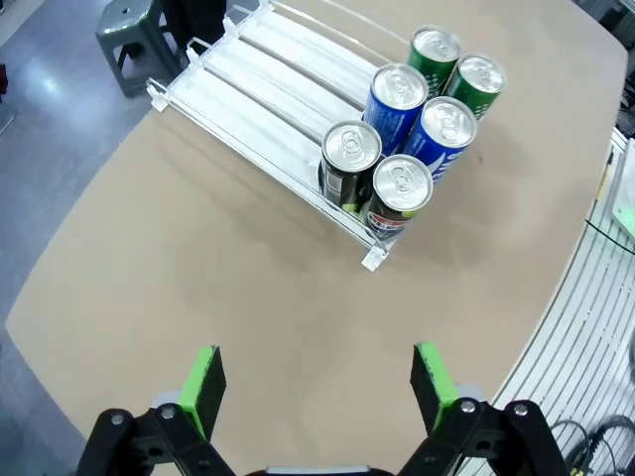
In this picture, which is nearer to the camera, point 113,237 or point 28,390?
point 113,237

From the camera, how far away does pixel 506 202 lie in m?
0.423

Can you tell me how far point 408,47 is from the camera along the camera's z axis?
469 mm

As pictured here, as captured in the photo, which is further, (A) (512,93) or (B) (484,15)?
(B) (484,15)

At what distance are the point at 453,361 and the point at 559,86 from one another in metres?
0.478

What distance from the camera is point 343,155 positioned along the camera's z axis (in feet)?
0.984

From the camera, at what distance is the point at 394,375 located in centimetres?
38.2

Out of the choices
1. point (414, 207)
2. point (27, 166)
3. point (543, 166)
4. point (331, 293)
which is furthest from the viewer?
point (27, 166)

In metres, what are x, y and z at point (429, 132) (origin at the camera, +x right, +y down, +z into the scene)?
(0.094, -0.092, 0.285)

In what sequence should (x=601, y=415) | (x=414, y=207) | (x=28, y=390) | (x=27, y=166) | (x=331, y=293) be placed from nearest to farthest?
(x=414, y=207) → (x=331, y=293) → (x=601, y=415) → (x=28, y=390) → (x=27, y=166)

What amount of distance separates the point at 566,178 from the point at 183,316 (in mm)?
555

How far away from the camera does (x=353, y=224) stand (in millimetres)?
405

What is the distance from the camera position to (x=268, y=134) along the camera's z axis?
434 mm

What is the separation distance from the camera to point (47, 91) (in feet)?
4.943

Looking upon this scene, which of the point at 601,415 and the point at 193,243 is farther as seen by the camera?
the point at 601,415

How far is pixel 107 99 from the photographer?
1477mm

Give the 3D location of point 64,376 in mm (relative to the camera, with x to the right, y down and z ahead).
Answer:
(-348, 186, 376)

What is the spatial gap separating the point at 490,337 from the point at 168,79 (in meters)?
1.616

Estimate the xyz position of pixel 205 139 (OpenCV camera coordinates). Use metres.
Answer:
(-0.148, -0.132, 0.438)

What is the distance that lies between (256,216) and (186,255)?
0.098 meters

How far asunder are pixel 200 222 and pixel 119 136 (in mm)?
1361

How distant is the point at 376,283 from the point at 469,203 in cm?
15.8

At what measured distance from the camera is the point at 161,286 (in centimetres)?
40.2
